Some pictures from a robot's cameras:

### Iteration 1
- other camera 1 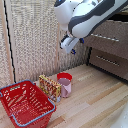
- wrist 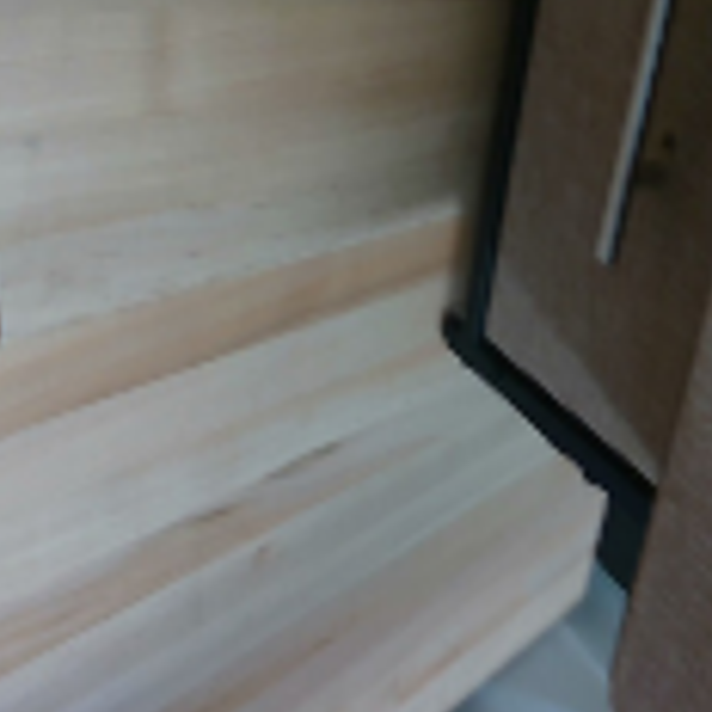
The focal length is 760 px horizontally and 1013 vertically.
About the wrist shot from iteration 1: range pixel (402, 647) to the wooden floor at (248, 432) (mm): 256
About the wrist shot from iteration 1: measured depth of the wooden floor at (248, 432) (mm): 458

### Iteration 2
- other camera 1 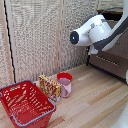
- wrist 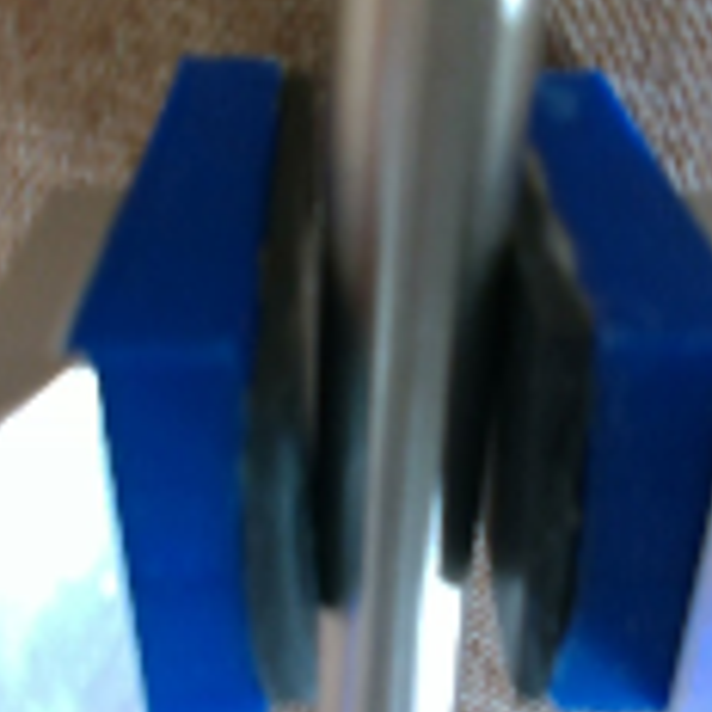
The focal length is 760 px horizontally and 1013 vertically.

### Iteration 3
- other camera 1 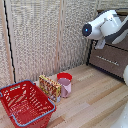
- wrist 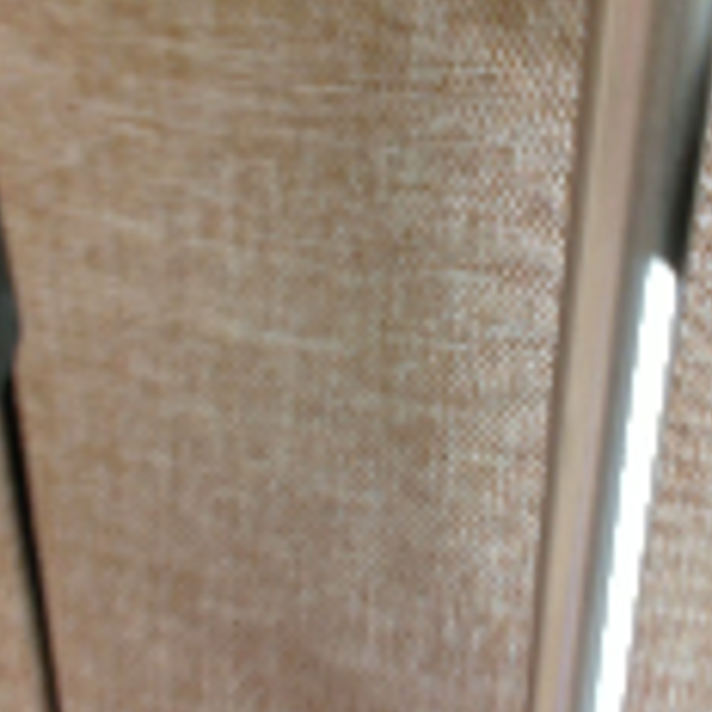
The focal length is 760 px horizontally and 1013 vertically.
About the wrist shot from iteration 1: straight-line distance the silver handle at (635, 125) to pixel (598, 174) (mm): 44
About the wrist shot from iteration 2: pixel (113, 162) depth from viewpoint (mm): 101
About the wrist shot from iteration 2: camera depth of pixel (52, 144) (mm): 101
